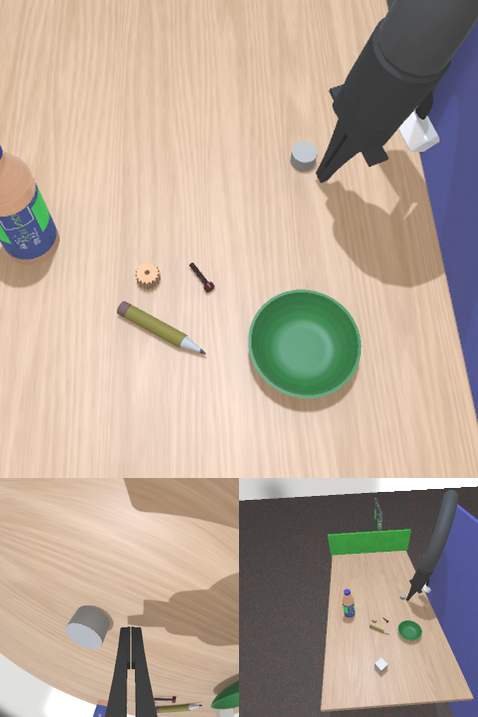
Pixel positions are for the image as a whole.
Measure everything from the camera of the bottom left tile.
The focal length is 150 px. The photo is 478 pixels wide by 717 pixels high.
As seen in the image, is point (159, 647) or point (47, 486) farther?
point (159, 647)

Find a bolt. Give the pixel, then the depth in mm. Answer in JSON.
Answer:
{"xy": [161, 698], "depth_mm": 197}

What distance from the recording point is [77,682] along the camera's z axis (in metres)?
0.255

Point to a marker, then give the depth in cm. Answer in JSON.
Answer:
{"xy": [177, 708], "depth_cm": 21.7}

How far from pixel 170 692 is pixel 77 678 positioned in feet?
0.529

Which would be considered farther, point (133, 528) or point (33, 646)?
point (33, 646)

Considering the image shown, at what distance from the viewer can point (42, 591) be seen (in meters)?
0.117

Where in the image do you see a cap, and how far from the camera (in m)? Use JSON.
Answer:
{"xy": [88, 627], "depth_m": 0.096}

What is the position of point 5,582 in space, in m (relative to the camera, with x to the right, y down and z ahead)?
(-0.123, -0.016, 0.127)

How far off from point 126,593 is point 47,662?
0.226 metres

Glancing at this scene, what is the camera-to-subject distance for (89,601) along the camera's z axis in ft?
0.357

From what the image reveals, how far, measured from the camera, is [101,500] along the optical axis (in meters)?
0.065

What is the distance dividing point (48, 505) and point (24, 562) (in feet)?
0.179

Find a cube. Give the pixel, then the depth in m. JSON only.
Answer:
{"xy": [225, 715], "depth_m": 0.218}

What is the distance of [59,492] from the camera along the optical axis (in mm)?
65

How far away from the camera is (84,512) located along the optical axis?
0.231 ft

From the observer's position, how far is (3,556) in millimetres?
105

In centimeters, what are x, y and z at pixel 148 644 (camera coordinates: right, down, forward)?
(2.5, 4.1, 12.2)

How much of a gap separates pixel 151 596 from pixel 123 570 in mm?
24

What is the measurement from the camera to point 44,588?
0.114 metres
